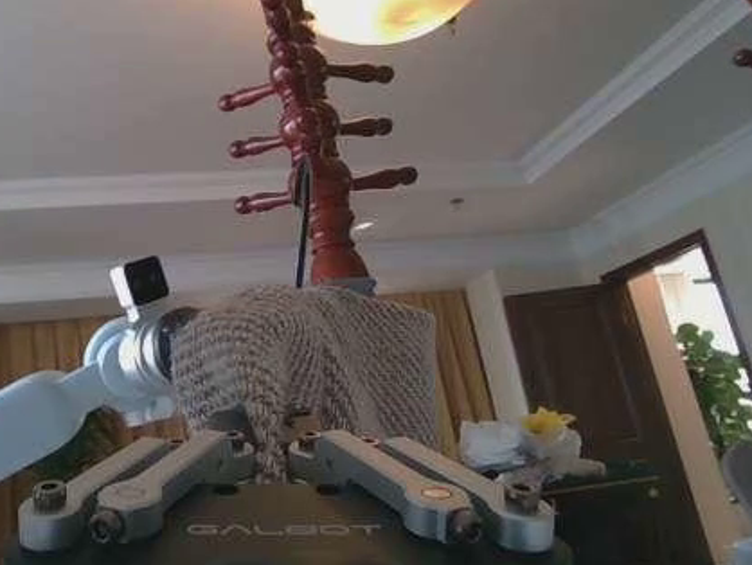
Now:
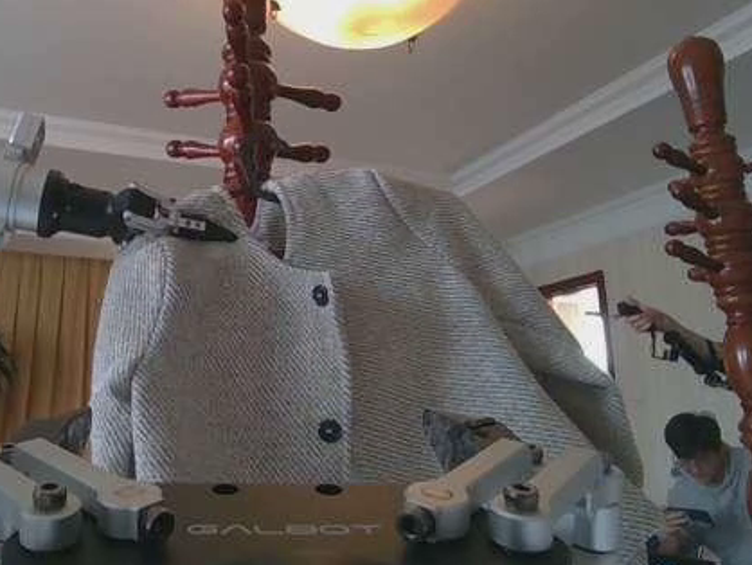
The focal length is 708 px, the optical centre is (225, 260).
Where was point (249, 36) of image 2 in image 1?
[291, 22]
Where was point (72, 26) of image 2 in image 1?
[119, 82]
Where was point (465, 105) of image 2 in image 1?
[519, 83]
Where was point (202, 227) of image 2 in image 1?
moved
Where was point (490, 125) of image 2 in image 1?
[549, 99]
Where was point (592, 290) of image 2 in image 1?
[696, 253]
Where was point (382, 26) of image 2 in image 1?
[420, 11]
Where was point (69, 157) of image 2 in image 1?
[137, 215]
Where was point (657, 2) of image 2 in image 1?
out of view
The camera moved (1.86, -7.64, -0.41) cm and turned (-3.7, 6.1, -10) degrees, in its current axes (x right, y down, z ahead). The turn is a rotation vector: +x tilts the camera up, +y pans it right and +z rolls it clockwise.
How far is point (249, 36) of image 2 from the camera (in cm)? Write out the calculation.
In image 1: (291, 22)
Lens distortion: small
Corrected for the turn = (291, 22) rotated by (3.7, -6.1, 10) degrees = (261, -19)
Shift in y = -19 − 36 = -55 px
Pixels from centre = -19 − 260 = -279 px
Depth = (focal length × move down − pixels from centre × move ahead) ÷ shift = (708 × (-7.64) − (-279) × (-0.41)) ÷ (-55) = (-5409.12 − 114.39) ÷ (-55) = -5523.51 ÷ (-55) = 100.4 cm
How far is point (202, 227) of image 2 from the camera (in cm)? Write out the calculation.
In image 1: it moved, so can't triangulate
Depth ≈ 68.8 cm
